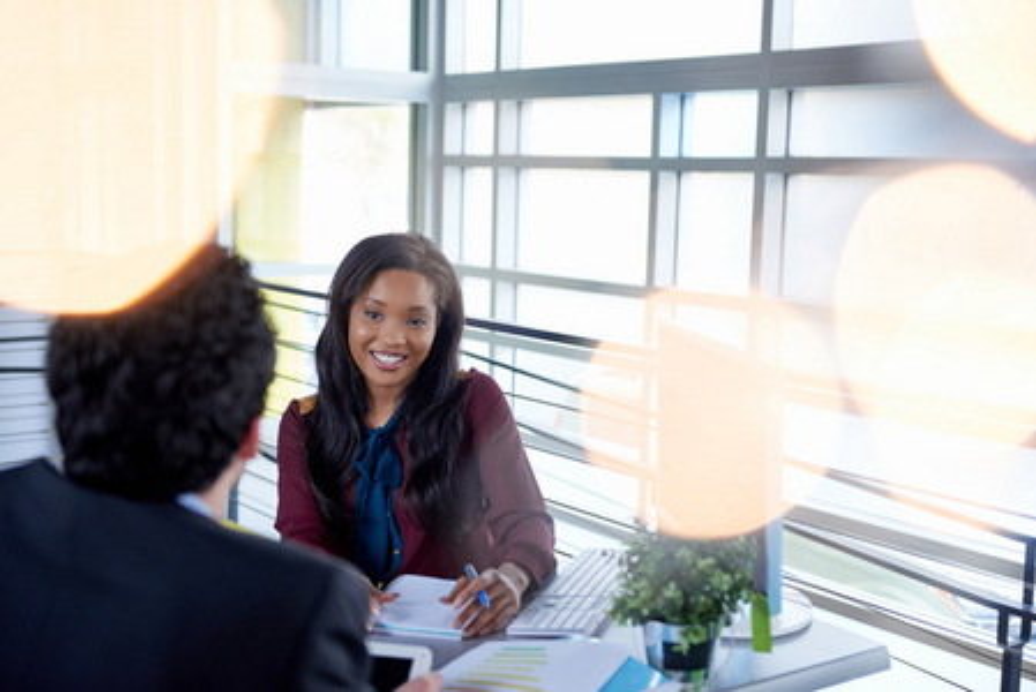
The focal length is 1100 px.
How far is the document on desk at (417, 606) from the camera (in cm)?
148.9
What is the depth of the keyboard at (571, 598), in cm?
154.1
